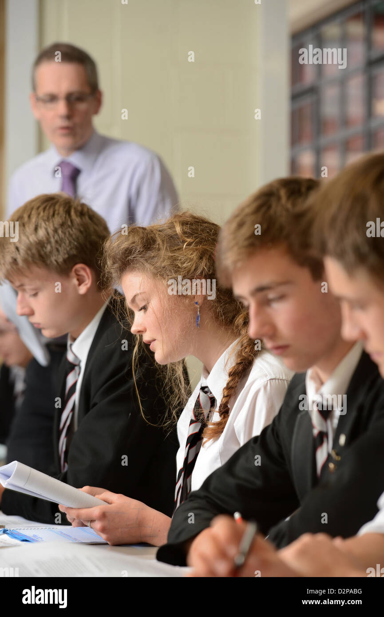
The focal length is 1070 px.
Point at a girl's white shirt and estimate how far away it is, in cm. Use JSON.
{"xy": [241, 409], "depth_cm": 178.0}
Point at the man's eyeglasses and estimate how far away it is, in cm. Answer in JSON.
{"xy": [69, 98], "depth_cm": 283.7}
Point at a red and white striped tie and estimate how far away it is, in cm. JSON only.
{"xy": [69, 405], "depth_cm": 212.6}
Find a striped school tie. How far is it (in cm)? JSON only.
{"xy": [193, 442], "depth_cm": 185.5}
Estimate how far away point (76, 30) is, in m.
3.14
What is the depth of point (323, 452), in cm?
147.8
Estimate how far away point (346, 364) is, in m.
1.48
